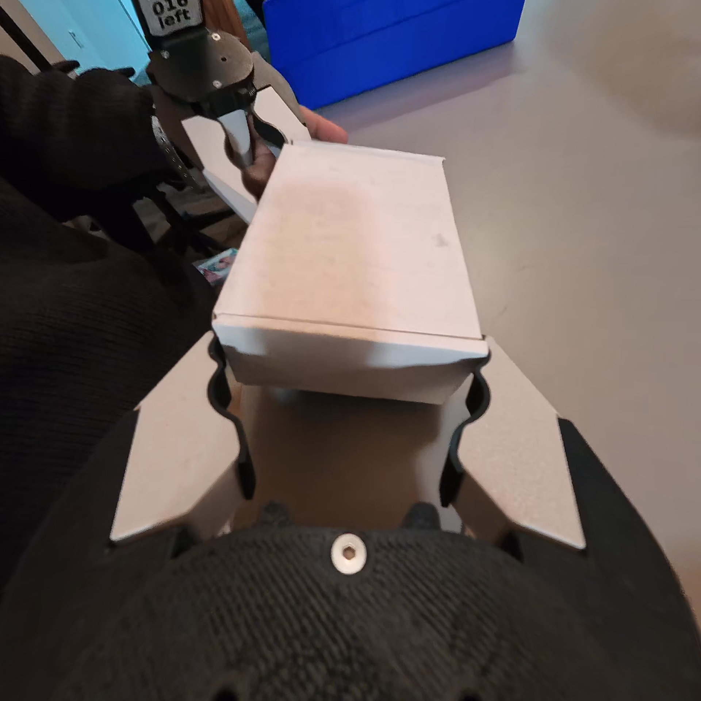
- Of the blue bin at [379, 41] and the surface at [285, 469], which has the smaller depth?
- the surface at [285, 469]
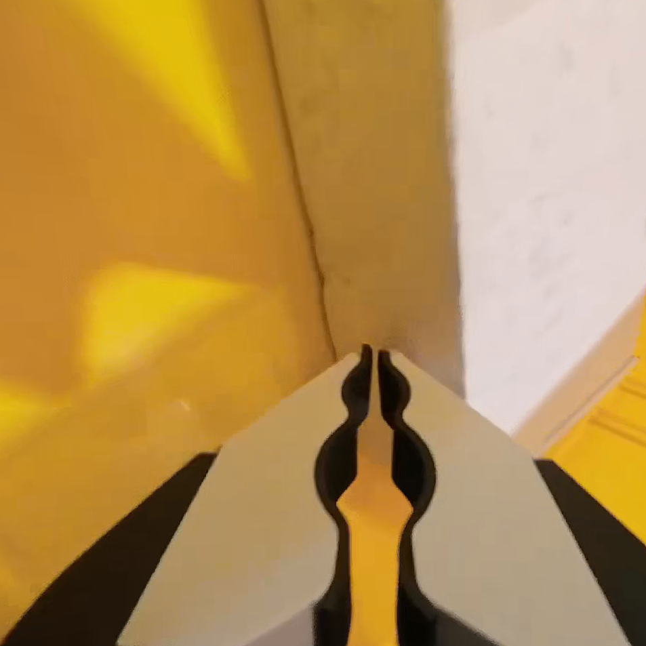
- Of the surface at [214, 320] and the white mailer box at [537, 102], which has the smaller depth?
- the white mailer box at [537, 102]
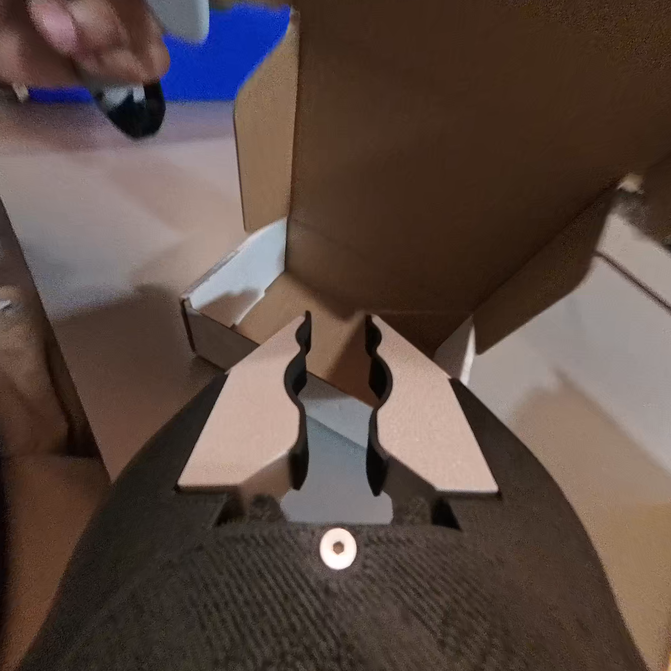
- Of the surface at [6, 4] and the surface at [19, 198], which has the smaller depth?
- the surface at [6, 4]
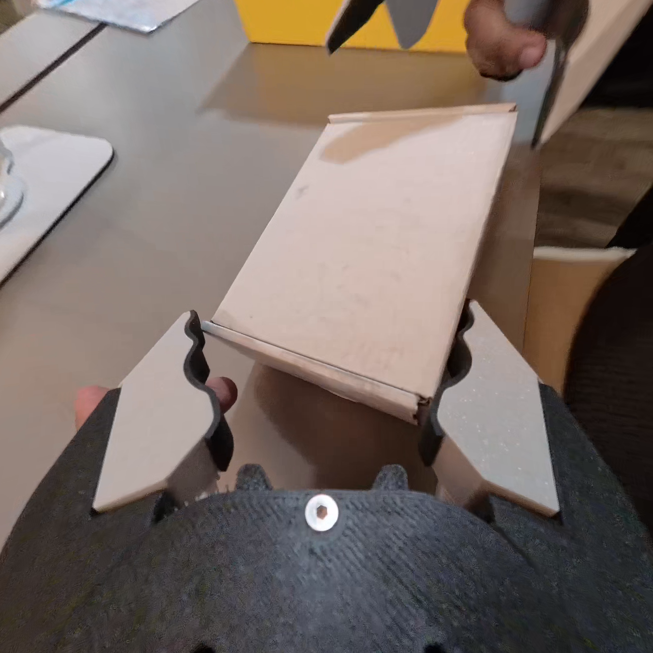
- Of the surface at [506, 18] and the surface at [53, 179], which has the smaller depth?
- the surface at [506, 18]
